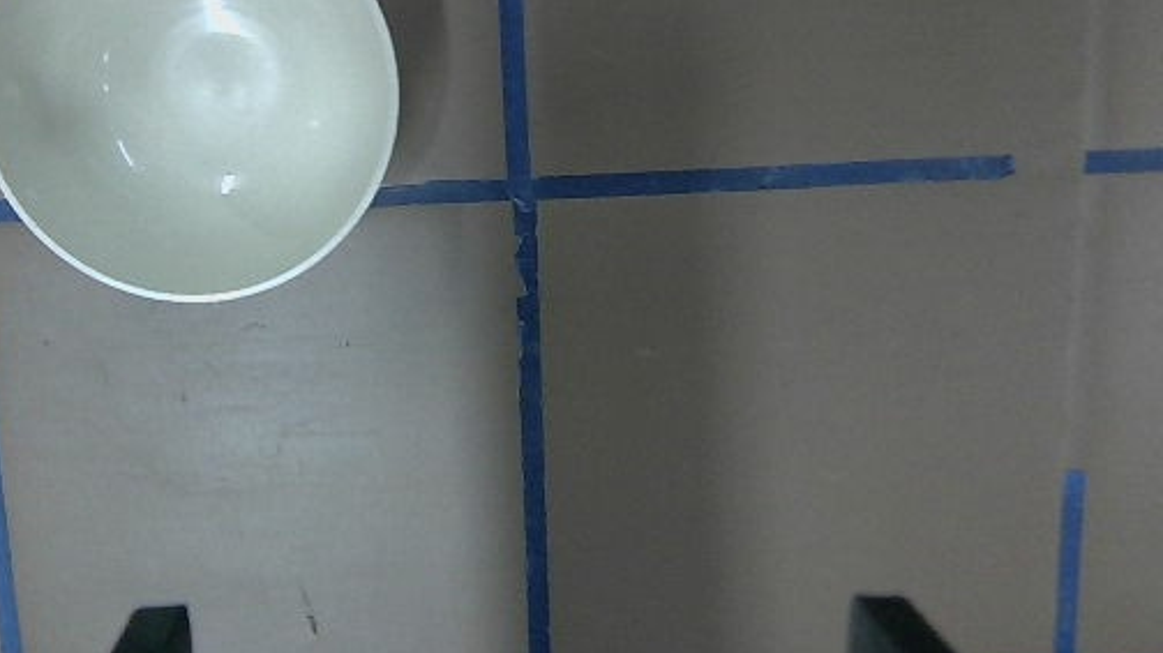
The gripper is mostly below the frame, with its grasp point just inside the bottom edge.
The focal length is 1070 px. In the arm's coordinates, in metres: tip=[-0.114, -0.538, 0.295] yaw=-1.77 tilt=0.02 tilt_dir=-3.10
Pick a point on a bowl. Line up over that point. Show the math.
Bowl: at (185, 74)
Going straight down, the gripper lands at: (461, 279)
Error right in the image ≈ -0.114 m
Error up in the image ≈ 0.089 m
Image right, in the arm's axes = (cos(yaw), sin(yaw)) = (cos(-1.77), sin(-1.77)) = (-0.198, -0.980)
Image up, in the arm's axes = (-sin(yaw), cos(yaw)) = (0.980, -0.198)
Move = error right · image right + error up · image up = -0.114 · (-0.198, -0.980) + 0.089 · (0.980, -0.198) = (0.110, 0.094) m
New position = tip + move = (-0.114, -0.538) + (0.110, 0.094) = (-0.004, -0.444) m
Length of the move = √(0.110² + 0.094²) = 0.145 m
Lined up to begin with (within 0.02 m)? 0.145 ≥ 0.02, so no
